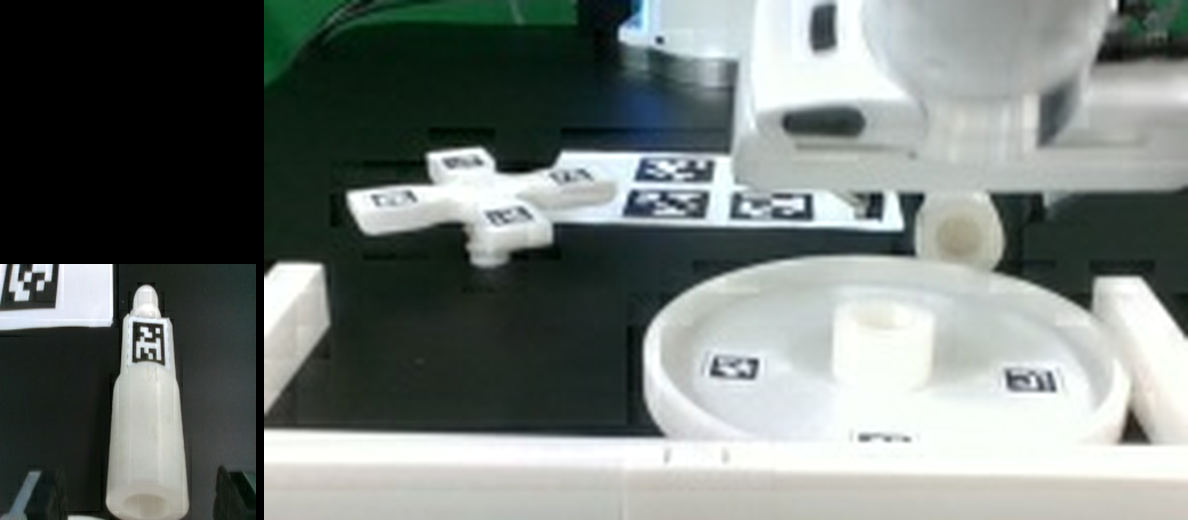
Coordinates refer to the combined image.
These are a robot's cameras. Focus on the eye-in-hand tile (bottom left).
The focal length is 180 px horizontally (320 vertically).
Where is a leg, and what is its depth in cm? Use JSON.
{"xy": [146, 413], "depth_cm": 9.4}
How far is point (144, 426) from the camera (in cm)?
9.2
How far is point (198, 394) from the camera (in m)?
0.14
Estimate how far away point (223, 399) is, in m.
0.14
